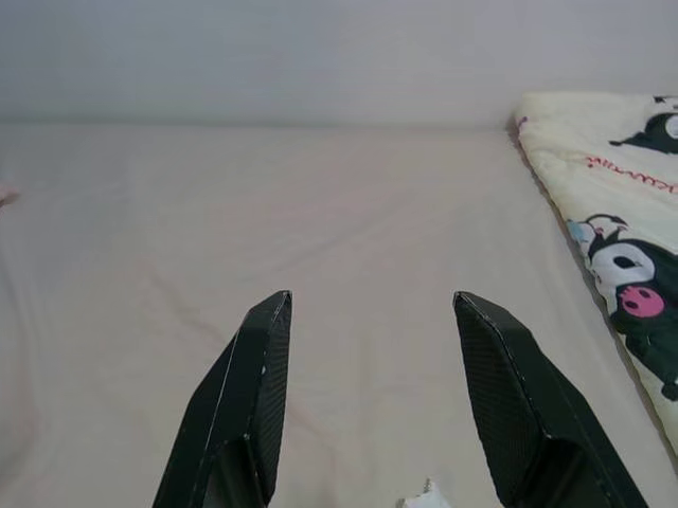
est. distance the surface at (126, 155) to the surface at (288, 94)	34.6 cm
d(the surface at (336, 470), the surface at (525, 100))	78.6 cm
the surface at (64, 289)/the surface at (288, 94) closer to camera	The surface at (64, 289)
the surface at (336, 470) range from camera	39.0 cm
